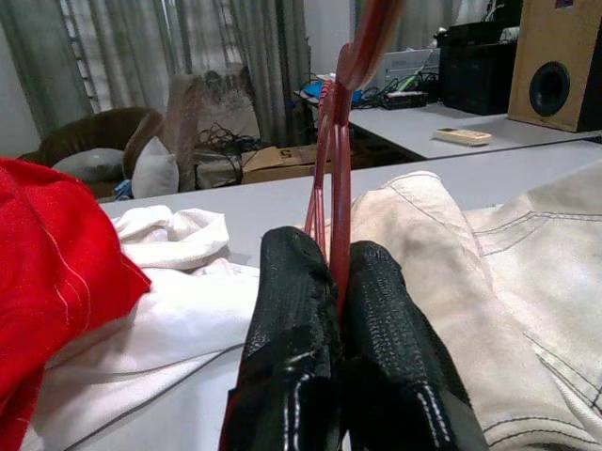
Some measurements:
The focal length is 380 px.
**What's the depth to the point at (211, 390)?**
approx. 259mm

**depth from camera for the point at (361, 235)**
approx. 349mm

**Compute the depth of the point at (258, 334) in camera coordinates.**
approx. 62mm

**Which of the point at (261, 255) or the point at (529, 250) is the shorter distance from the camera?**
the point at (261, 255)

